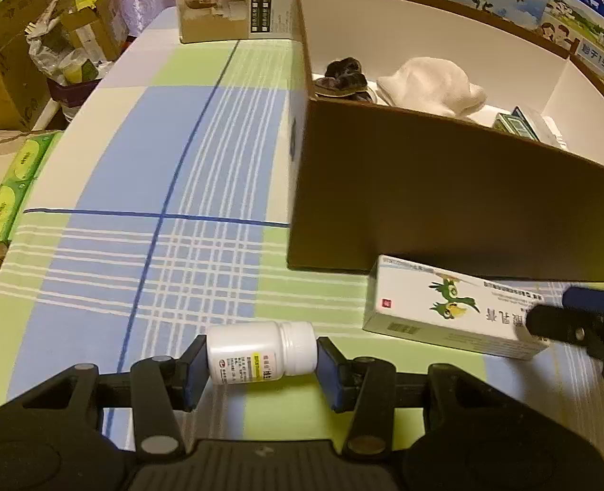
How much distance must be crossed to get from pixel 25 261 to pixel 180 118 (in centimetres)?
18.3

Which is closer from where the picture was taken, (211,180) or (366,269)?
(366,269)

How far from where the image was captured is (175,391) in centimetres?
9.5

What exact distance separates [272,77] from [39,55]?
2.503 feet

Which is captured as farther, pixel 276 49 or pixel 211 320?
pixel 276 49

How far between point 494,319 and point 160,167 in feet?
0.855

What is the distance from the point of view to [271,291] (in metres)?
0.211

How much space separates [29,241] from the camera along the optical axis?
20.8cm

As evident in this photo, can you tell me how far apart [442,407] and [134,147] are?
0.954ft

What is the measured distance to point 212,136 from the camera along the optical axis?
285 mm

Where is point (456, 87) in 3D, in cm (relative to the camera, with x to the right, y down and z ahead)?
(15.1, -15.1, 29.4)

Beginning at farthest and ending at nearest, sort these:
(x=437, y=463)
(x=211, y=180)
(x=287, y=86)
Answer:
(x=287, y=86) → (x=211, y=180) → (x=437, y=463)

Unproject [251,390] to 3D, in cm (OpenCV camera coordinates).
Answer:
(-2.6, 7.7, 17.6)

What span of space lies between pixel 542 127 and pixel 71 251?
412 mm

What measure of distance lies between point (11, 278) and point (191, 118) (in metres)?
0.206

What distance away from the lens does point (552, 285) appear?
0.783 feet

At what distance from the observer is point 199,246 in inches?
8.82

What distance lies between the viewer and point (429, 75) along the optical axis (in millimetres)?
309

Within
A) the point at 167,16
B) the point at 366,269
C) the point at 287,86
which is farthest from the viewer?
the point at 167,16

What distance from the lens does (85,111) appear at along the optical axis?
0.972ft

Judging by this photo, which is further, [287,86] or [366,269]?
[287,86]

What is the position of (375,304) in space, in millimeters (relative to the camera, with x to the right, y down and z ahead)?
(40, 31, 186)

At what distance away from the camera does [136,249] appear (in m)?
0.217
